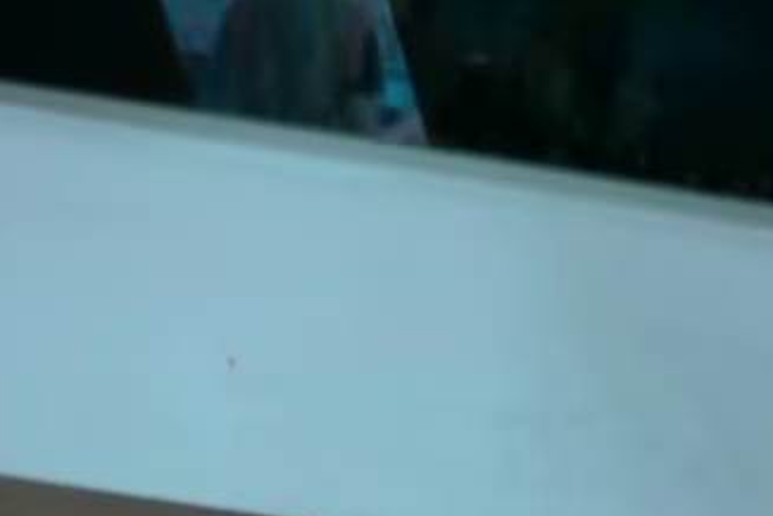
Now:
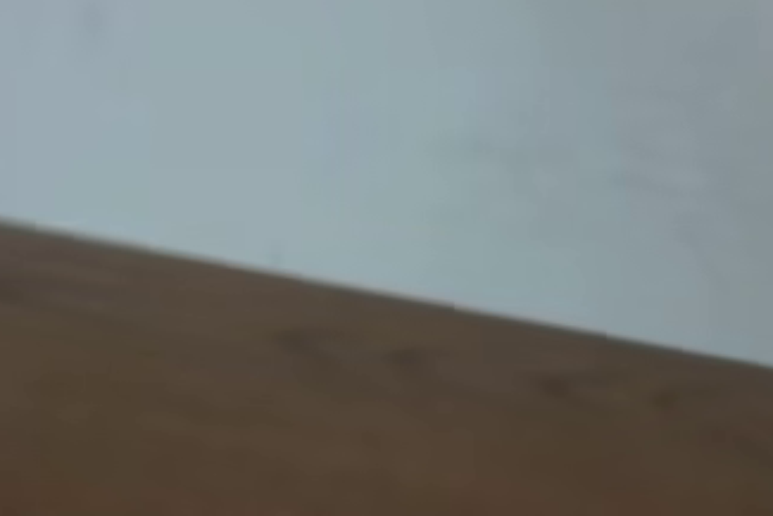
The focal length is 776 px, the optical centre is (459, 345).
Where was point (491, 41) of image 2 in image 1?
[516, 355]
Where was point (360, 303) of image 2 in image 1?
out of view
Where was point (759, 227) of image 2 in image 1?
[753, 476]
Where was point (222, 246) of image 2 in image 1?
[313, 512]
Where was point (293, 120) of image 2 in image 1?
[367, 419]
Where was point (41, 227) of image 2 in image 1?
[176, 504]
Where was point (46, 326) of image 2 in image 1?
out of view
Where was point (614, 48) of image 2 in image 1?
[614, 353]
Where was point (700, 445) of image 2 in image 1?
out of view
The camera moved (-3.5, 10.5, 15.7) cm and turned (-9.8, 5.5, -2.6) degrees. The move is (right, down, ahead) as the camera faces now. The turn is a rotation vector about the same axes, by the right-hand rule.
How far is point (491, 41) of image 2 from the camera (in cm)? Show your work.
Match in image 1: (516, 355)
Lens distortion: small
Corrected for the turn = (516, 355) rotated by (9.8, -5.5, 2.6) degrees = (444, 222)
Parallax in y = 222 - 41 = 181 px
Pixels from centre = 222 - 345 = -123 px
Depth = (focal length * move down - pixels from centre * move ahead) / parallax = (776 * 10.5 - (-123) * 15.7) / 181 = (8148 - (-1931.1)) / 181 = 10079.1 / 181 = 55.7 cm
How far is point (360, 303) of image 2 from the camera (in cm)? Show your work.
Match in image 1: out of view, so can't triangulate
Depth by eye: about 62.3 cm
